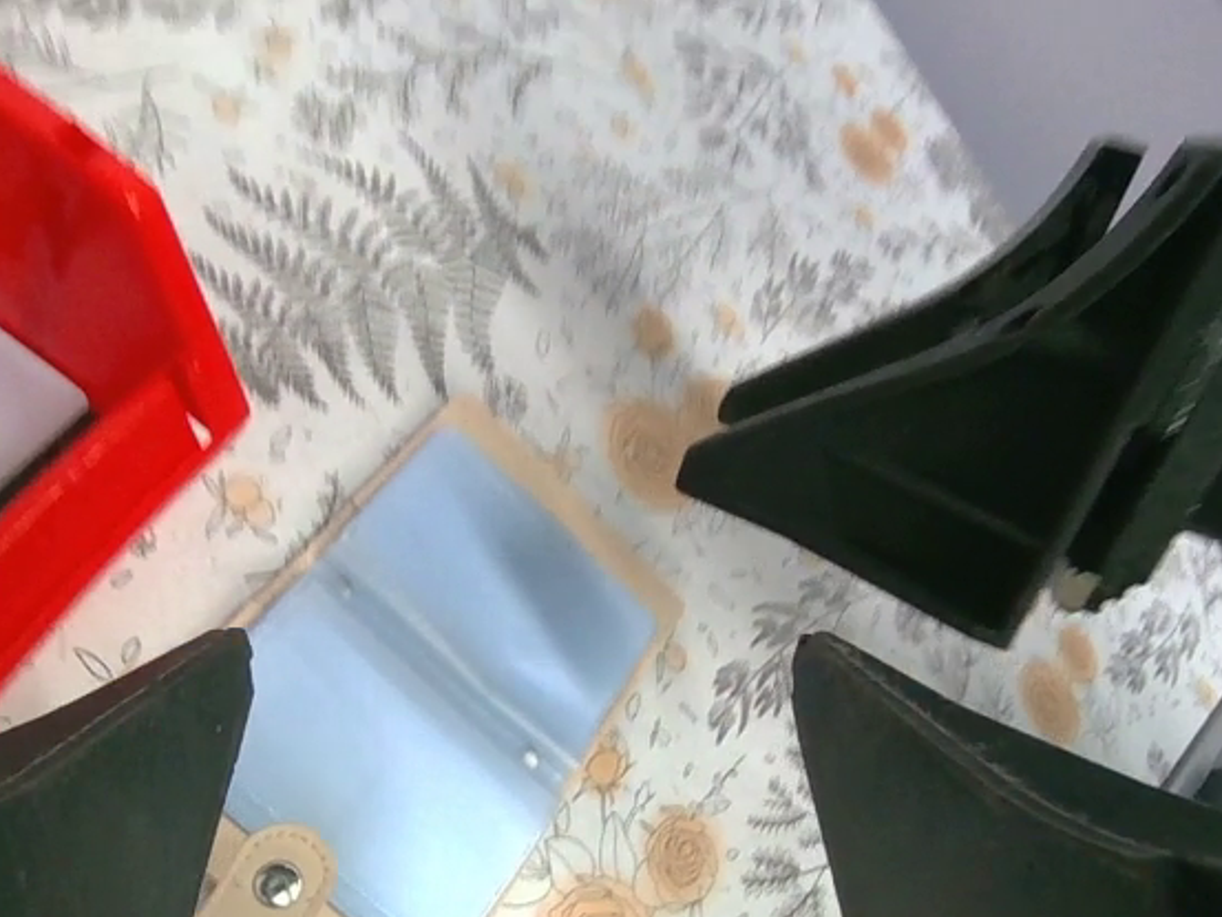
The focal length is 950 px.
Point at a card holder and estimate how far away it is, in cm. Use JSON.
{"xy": [465, 619], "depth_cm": 28.5}
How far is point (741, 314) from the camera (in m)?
0.411
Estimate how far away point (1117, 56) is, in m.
0.565
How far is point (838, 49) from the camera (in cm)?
55.1
